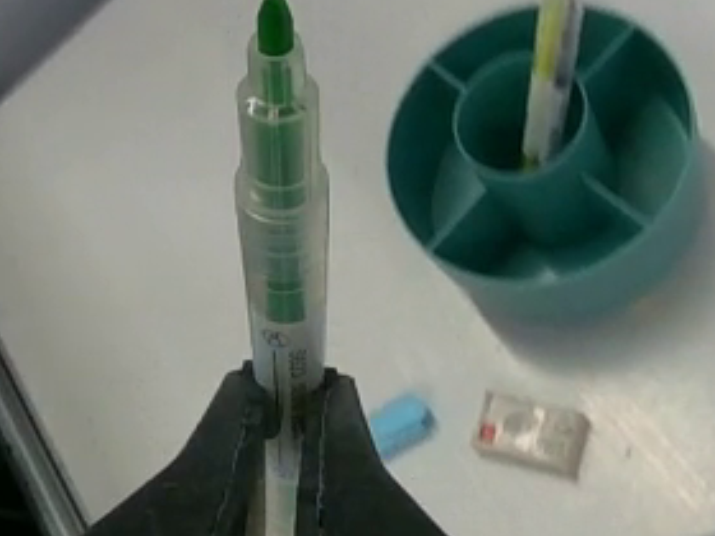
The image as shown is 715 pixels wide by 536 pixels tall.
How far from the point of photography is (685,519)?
0.488 m

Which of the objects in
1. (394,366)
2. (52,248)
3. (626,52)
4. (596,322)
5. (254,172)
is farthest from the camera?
(52,248)

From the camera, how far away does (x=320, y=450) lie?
0.360ft

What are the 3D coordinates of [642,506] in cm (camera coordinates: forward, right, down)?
(49.8, 14.0, 11.8)

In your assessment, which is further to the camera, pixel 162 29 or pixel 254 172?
pixel 162 29

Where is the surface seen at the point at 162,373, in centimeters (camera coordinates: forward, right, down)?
(63.1, -12.4, 6.7)

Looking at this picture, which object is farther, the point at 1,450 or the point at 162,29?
the point at 162,29

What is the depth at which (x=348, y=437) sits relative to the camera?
0.374 feet

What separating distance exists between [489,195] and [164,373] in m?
0.258

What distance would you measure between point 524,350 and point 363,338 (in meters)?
0.095

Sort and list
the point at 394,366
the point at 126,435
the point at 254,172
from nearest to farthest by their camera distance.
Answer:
the point at 254,172 < the point at 394,366 < the point at 126,435

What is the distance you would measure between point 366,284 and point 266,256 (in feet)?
1.560

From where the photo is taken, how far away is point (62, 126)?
2.401 feet

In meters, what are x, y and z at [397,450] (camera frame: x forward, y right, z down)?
(0.553, 0.021, 0.101)

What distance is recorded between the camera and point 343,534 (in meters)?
0.086

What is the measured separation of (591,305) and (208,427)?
40.2cm

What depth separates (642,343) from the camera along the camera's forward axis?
1.717 ft

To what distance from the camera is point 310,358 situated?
0.133 meters

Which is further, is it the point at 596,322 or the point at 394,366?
the point at 394,366

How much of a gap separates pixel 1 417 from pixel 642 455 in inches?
16.07

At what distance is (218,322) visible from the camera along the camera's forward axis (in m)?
0.627

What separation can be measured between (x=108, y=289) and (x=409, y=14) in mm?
269

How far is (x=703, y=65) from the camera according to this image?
1.833ft
